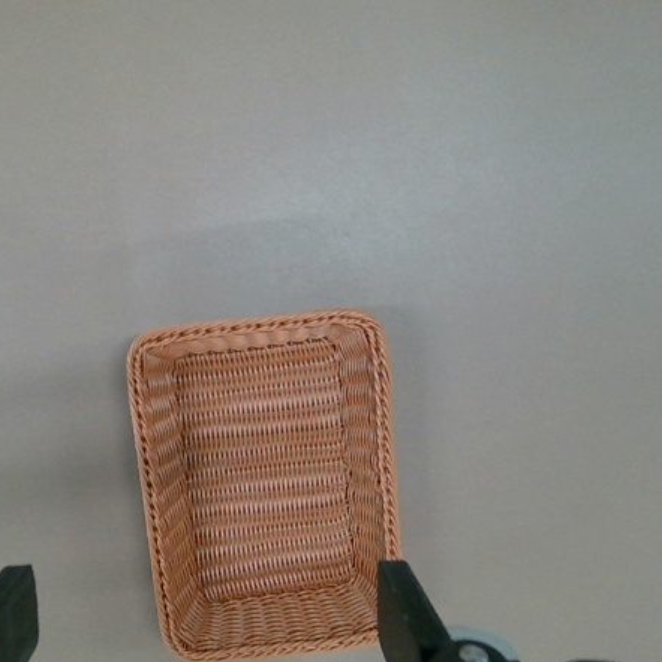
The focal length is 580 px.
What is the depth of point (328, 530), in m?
0.62
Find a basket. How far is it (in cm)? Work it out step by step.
Position in the image: (264, 423)
Endpoints: (252, 319), (286, 653)
Size in the image = sqrt((286 - 252)^2 + (653 - 319)^2) = 336 px
Real size ≈ 33.5 cm
Depth = focal length * real size / size in the image = 580 * 33.5 / 336 = 57.8 cm
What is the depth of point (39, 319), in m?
0.59
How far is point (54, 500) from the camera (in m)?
0.62
